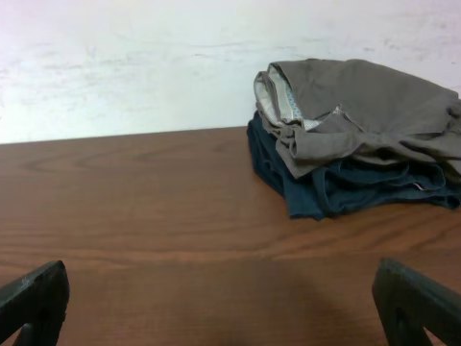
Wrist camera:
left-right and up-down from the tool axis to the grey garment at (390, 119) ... Right: 22.6 centimetres / down: 3.7 centimetres
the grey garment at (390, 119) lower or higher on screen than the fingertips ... Higher
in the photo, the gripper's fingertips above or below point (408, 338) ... Above
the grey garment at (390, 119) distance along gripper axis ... 33.3 centimetres
